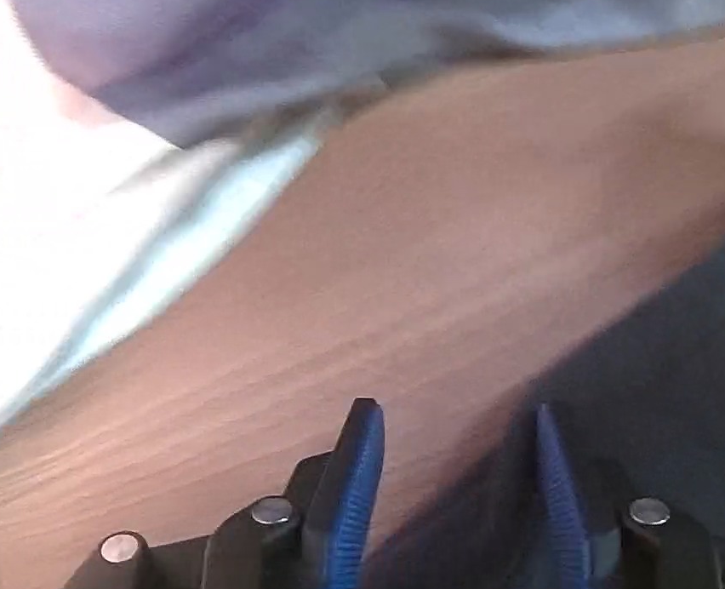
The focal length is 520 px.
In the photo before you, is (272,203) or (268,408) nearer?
(268,408)

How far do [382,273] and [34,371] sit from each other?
0.142m

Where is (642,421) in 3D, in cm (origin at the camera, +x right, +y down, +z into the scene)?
(8.5, 4.1, 14.1)

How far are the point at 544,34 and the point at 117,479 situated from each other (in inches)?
10.12

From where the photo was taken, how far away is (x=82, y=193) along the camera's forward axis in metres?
0.181

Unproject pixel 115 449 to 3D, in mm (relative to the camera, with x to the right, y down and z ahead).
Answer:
(-92, 56, 170)

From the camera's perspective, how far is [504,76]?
218 millimetres

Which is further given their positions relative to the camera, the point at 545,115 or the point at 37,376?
the point at 545,115

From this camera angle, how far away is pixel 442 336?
16.8cm

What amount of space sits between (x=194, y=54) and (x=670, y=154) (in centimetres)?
19.5

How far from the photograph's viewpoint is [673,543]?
0.062m

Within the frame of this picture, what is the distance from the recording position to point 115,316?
188 mm

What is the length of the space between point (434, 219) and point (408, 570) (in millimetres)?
121

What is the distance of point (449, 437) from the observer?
153 mm

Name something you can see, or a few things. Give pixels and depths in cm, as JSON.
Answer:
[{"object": "wooden table", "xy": [466, 231], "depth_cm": 18.4}]

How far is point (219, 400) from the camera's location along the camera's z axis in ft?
0.565

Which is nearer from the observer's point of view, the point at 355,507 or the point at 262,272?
the point at 355,507

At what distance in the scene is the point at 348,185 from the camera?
0.203 m
